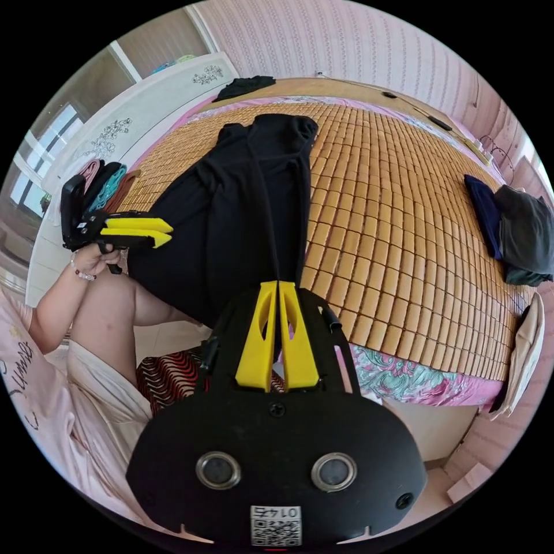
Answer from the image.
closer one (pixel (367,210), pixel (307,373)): pixel (307,373)
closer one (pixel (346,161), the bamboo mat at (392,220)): the bamboo mat at (392,220)
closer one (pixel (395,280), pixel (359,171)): pixel (395,280)
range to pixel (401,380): 18.4 centimetres
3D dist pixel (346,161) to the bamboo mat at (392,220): 18.5 centimetres
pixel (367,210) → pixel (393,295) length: 15.8 centimetres
